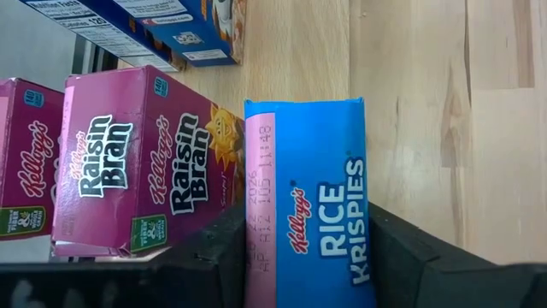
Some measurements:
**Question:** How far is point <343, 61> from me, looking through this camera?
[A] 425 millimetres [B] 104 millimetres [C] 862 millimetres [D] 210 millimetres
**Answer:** [D]

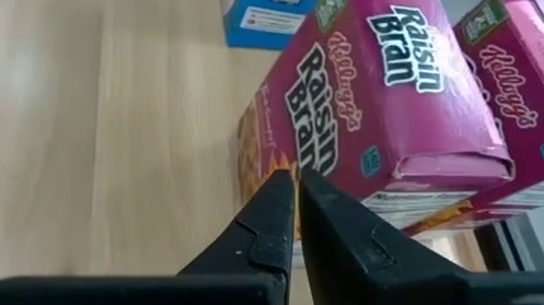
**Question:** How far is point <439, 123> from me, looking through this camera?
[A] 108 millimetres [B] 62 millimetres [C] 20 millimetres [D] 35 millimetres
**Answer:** [A]

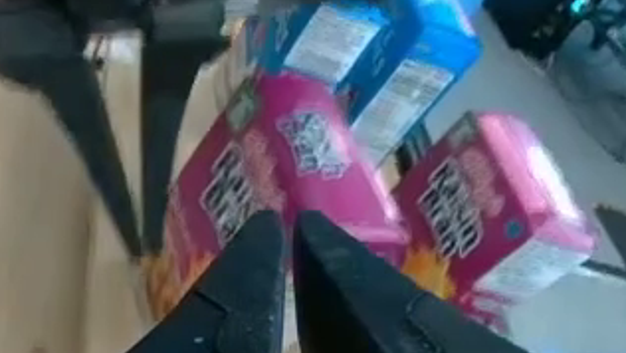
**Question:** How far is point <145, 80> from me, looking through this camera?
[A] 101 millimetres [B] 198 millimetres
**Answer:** [B]

